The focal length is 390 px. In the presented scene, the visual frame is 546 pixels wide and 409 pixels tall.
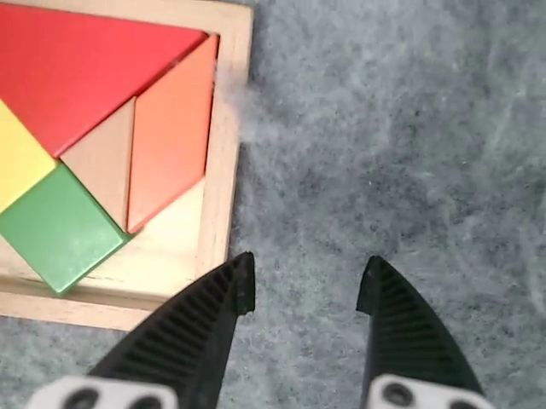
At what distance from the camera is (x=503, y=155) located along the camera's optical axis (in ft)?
0.487

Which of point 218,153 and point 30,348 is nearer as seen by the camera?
point 218,153

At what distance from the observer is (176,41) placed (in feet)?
0.462

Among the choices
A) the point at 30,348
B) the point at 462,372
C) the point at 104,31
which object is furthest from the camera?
the point at 30,348

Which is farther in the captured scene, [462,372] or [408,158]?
[408,158]

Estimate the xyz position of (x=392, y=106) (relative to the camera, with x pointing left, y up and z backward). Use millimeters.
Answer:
(-47, 36, -147)

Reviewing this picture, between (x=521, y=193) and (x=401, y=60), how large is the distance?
0.070 meters

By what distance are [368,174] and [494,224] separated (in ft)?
0.175

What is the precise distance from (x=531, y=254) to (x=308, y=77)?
0.112m

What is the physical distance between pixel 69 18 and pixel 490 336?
20.4cm

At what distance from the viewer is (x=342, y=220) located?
0.506 ft

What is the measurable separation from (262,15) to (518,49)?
3.75 inches

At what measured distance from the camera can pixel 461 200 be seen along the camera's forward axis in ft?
0.497

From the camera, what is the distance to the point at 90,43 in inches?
5.53

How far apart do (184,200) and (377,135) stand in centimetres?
7.9

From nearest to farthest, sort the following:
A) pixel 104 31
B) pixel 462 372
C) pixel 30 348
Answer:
pixel 462 372 < pixel 104 31 < pixel 30 348

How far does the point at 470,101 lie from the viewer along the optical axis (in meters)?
0.146

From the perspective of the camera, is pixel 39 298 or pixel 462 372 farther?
pixel 39 298

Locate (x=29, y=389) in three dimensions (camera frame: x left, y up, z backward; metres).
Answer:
(0.106, -0.084, -0.170)

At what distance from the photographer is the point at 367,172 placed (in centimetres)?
15.1

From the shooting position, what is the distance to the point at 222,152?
0.146 metres

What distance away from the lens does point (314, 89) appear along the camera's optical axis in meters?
0.147

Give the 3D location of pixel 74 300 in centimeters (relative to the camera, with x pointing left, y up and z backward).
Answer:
(7.8, -4.0, -15.7)
